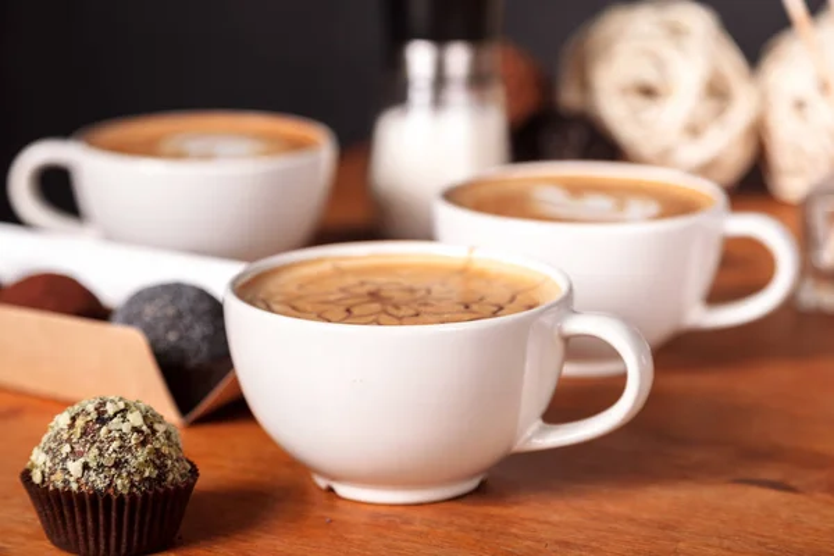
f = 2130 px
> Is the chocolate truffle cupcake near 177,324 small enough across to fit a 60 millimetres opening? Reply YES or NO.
YES
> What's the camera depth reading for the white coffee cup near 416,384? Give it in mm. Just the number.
614
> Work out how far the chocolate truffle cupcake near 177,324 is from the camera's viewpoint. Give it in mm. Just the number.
702
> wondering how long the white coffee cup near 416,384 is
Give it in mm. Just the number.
119
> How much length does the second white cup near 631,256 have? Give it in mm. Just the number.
127
